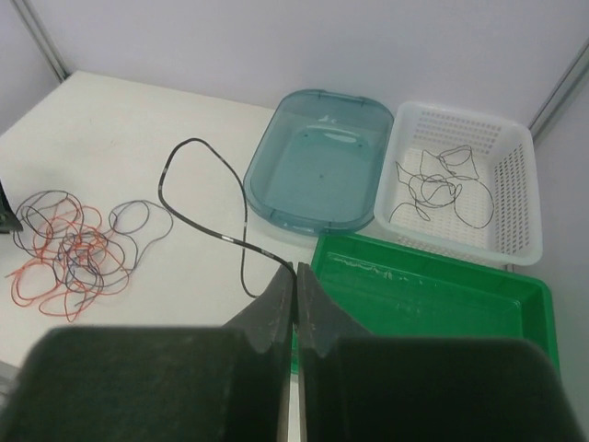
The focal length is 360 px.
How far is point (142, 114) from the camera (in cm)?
88.8
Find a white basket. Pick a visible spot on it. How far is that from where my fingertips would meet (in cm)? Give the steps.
Where the fingertips would meet: pixel (292, 268), depth ≈ 14.9 cm
White basket: pixel (434, 129), depth ≈ 78.2 cm
Forward = object depth - fingertip depth = 78.2 - 14.9 = 63.3 cm
Right of the fingertips ≈ 30.6 cm
Down from the fingertips ≈ -22.8 cm
Straight-line distance = sqrt(forward^2 + right^2 + down^2) = sqrt(63.3^2 + 30.6^2 + (-22.8)^2) = 73.9 cm
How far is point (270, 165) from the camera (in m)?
0.748
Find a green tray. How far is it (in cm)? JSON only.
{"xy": [399, 290], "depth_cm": 62.3}
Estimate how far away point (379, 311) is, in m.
0.600
